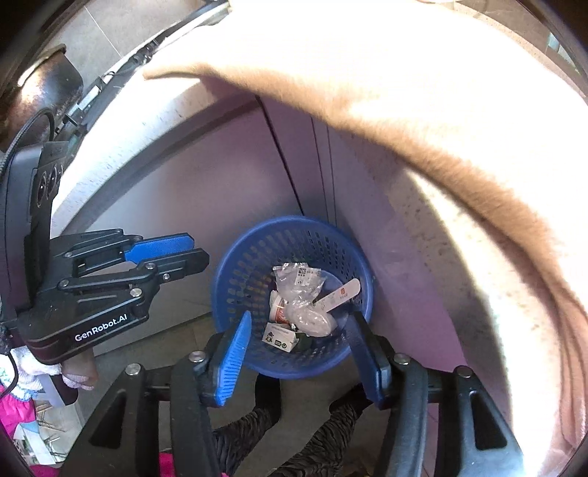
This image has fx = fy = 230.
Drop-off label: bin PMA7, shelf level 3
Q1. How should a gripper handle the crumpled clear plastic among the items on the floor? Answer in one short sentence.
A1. Pinch a loose fold gently and lift it slowly so it doesn't tear or drag other items along.

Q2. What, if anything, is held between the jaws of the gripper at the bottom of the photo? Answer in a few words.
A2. Nothing

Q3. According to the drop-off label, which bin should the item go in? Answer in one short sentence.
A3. The item should go in bin PMA7.

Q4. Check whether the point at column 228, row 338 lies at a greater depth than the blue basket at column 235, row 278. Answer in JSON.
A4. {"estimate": false}

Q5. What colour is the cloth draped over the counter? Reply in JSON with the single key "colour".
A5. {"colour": "beige"}

